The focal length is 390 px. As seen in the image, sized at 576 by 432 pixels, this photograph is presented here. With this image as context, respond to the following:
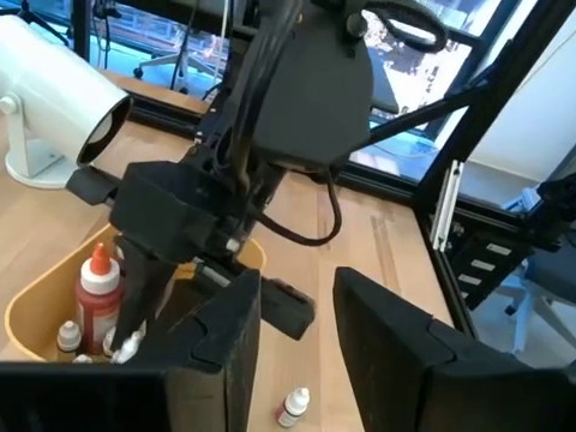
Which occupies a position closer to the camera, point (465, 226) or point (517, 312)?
point (465, 226)

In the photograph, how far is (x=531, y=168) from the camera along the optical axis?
3.260 meters

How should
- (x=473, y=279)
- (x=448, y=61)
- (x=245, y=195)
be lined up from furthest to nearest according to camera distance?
(x=448, y=61) > (x=473, y=279) > (x=245, y=195)

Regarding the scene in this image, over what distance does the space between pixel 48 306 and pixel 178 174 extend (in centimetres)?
18.0

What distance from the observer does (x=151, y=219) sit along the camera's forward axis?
183 mm

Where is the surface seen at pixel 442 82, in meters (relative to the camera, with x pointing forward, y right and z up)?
(3.549, 1.351, 1.181)

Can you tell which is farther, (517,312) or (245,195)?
(517,312)

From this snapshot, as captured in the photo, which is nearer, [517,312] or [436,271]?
[436,271]

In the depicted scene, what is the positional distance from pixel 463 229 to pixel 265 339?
0.509 metres

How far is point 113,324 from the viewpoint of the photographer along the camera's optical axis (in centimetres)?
29.8

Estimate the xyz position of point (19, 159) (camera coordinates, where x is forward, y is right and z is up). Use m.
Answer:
(0.430, -0.316, 0.067)

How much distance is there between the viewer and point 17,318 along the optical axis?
254 mm

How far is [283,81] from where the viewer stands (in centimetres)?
17.2

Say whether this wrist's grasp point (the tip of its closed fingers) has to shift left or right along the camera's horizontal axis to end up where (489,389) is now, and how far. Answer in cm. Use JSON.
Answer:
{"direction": "right", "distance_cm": 2.2}

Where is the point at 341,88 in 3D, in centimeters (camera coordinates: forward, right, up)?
(17.7, 2.4, 5.7)

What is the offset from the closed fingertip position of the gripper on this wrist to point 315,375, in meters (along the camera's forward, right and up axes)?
(0.279, 0.025, -0.138)

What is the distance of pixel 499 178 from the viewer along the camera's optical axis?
337.0 centimetres

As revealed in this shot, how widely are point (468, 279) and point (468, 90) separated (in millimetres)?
379

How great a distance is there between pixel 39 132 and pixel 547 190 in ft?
2.745

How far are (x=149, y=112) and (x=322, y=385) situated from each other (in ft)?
1.756

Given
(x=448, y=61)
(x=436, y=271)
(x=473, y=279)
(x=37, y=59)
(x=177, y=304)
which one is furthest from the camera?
(x=448, y=61)

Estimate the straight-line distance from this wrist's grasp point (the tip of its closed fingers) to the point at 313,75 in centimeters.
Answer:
10.6

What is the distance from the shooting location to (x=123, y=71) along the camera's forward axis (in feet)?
8.857

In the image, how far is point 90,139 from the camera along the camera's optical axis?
435 millimetres

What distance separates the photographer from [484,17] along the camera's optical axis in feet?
10.719

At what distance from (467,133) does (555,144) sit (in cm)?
306.4

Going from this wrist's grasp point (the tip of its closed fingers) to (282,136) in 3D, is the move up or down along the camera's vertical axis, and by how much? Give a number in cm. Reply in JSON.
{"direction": "up", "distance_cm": 5.5}
